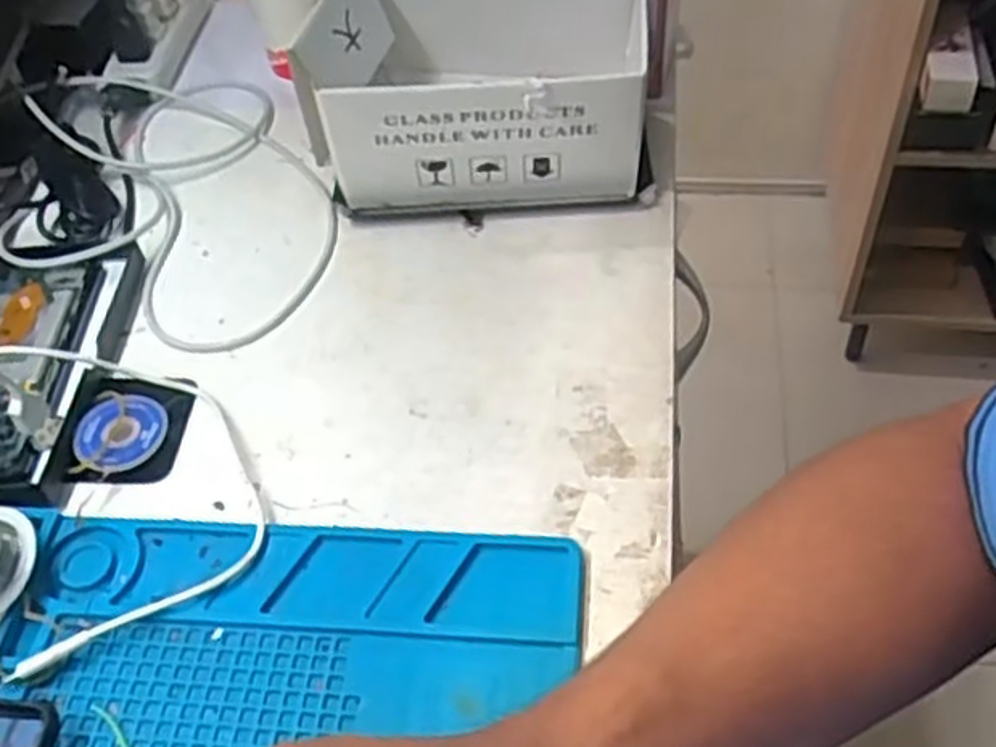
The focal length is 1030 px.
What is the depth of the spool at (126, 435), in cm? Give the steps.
Opposite edges: (73, 435), (166, 435)
True span ≈ 4.7 cm
Span in the image = 166 - 73 = 93 px
Distance from the camera = focal length · true span / span in the image = 1030 · 4.7 / 93 = 52.1 cm
